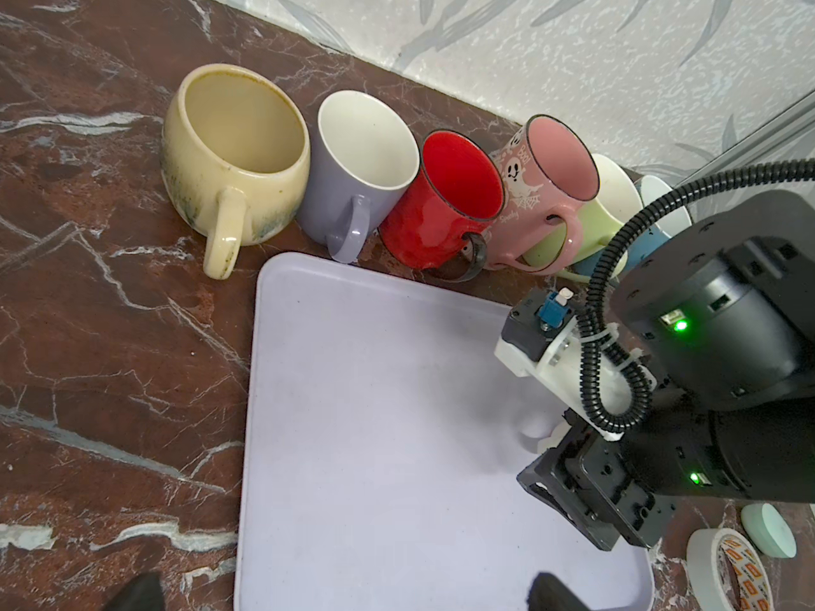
### If I put my fingers on the left side of the red mug located at (453, 183), from the camera's view, are they between the red mug located at (453, 183) and the cream mug located at (237, 146)? Format: JSON
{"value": "yes"}

### Pushing the tape roll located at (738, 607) from its right side in the image, would it travel toward the middle or the edge of the photo? Format: JSON
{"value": "the middle"}

### For someone opposite the camera, to bring the cream mug located at (237, 146) closer to the red mug located at (453, 183), should I say move it to your left or right? Format: JSON
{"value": "left"}

### If the robot shifts sideways to the camera's right, does it go toward or away from the pink mug located at (547, 199)? Format: JSON
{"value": "toward"}

### Starting at the pink mug located at (547, 199) and applying the offset to the tape roll twice, on which side of the tape roll do you land, right or left? Format: JSON
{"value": "right"}

